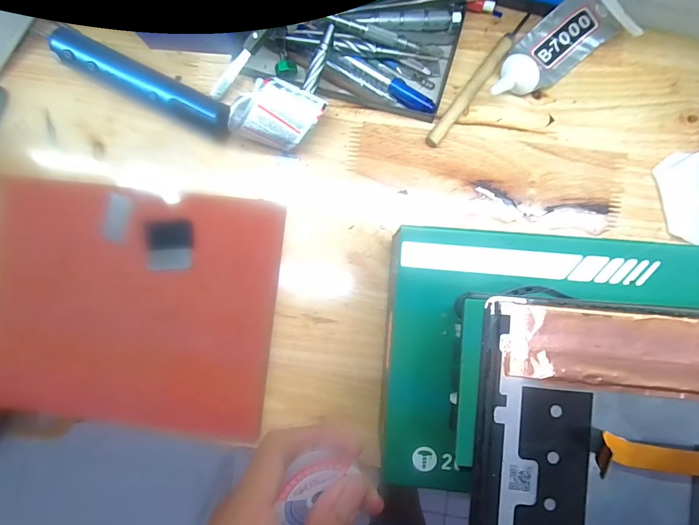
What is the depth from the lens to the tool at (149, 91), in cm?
29.2
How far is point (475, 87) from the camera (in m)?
0.286
